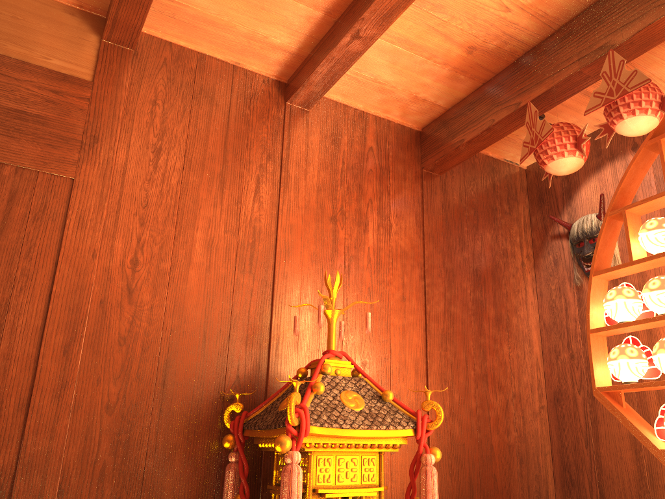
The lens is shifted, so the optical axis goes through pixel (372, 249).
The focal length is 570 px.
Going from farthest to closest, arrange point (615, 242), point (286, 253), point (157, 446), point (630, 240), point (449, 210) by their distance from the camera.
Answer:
point (449, 210), point (286, 253), point (615, 242), point (630, 240), point (157, 446)

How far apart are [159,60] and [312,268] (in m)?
1.10

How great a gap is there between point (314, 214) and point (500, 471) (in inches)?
60.8

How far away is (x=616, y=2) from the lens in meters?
2.18

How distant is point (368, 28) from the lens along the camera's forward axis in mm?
2242

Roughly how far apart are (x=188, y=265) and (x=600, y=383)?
165 cm

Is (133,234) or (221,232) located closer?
(133,234)

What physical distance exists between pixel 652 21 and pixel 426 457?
1.71 m

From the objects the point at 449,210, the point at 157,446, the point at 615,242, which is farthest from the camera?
the point at 449,210

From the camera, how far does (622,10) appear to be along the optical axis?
7.04 feet

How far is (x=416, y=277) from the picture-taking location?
287 cm

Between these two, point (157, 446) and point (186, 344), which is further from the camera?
point (186, 344)

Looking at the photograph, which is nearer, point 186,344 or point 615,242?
point 186,344

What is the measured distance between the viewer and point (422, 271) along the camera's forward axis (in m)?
2.90

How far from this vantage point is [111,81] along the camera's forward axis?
2.29 metres

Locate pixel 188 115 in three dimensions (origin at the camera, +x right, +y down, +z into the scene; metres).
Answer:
(-0.78, -0.57, 2.44)

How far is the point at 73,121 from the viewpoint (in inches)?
85.2

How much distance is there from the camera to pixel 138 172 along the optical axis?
88.7 inches

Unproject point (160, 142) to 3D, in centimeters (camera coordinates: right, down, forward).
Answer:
(-86, -43, 234)

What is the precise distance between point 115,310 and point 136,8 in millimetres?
1125

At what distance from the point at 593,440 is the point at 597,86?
174 cm

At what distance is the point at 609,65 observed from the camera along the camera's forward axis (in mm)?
2017

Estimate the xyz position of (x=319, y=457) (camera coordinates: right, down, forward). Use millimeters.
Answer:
(-171, 672, 1858)
